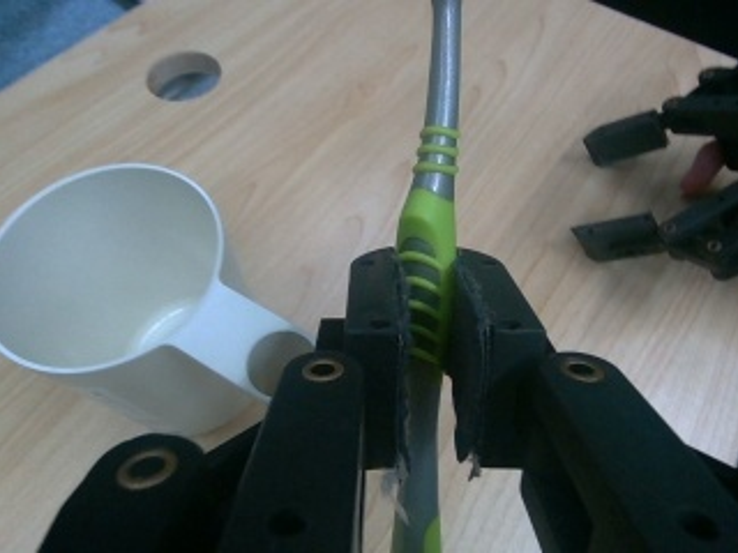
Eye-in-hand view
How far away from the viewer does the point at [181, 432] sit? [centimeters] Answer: approximately 20.9 centimeters
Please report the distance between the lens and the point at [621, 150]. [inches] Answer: approximately 11.1 inches
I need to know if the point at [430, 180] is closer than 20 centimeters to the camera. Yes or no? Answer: yes
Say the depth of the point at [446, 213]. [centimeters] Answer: approximately 10.2 centimeters
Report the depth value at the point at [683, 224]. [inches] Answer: approximately 8.5 inches
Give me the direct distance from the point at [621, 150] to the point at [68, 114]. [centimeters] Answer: approximately 34.0 centimeters
